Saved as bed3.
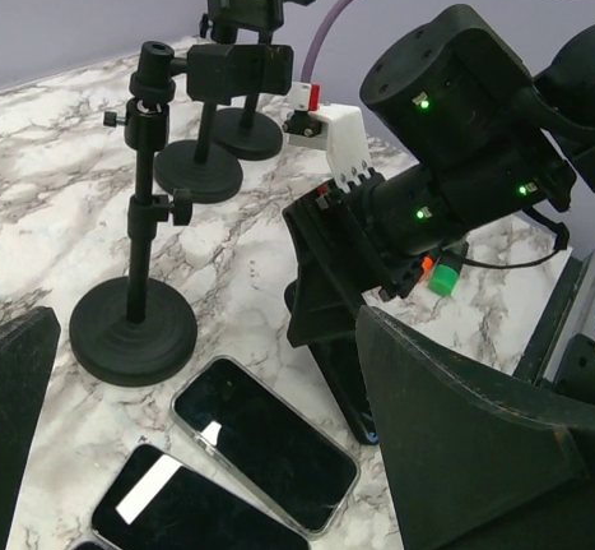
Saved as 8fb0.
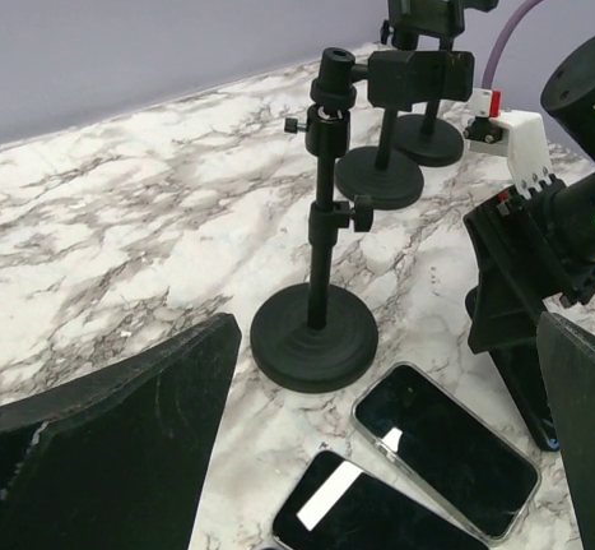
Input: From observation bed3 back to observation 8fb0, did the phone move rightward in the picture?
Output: yes
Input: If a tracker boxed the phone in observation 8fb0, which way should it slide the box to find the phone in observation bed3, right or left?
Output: left
